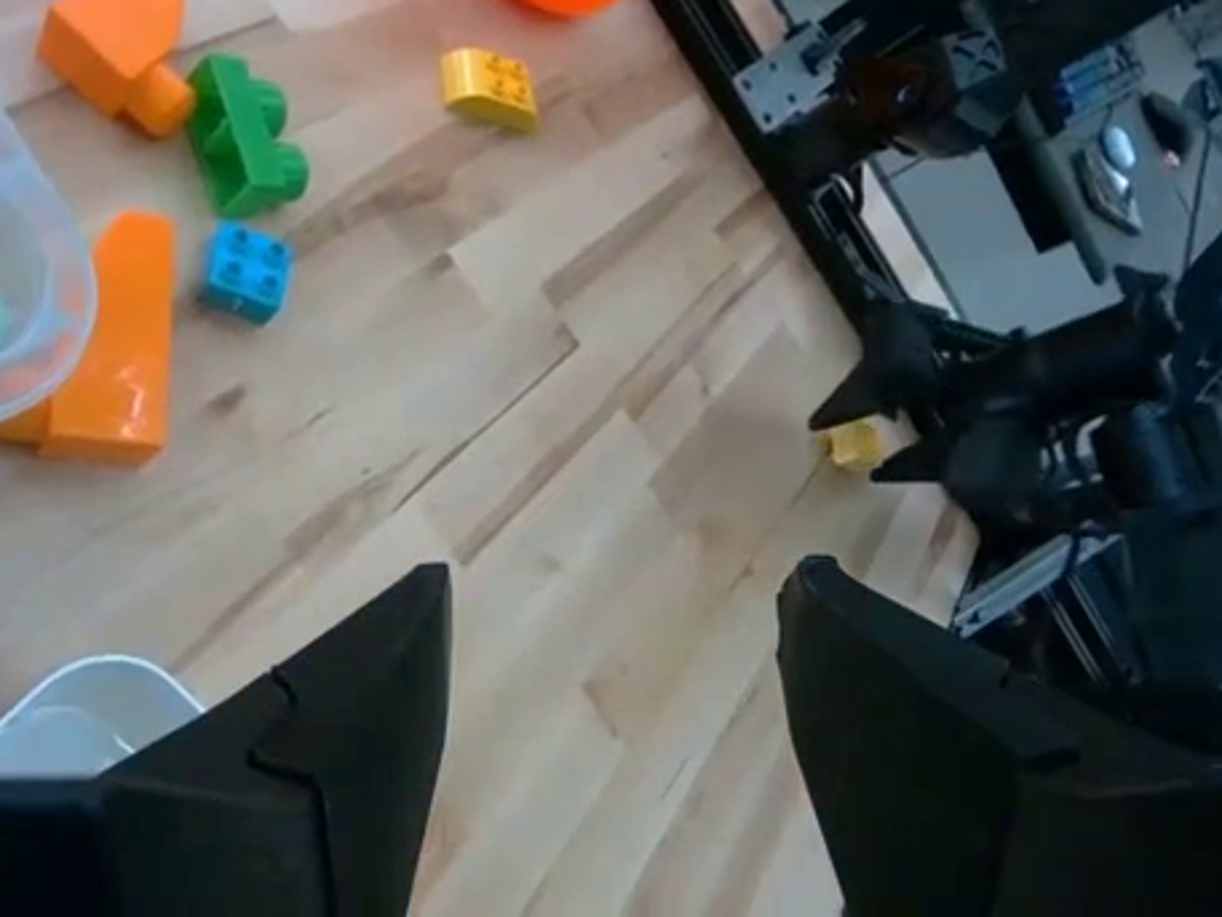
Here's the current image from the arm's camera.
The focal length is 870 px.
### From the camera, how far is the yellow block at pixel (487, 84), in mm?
Around 493 millimetres.

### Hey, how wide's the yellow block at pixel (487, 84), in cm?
The yellow block at pixel (487, 84): about 3.7 centimetres.

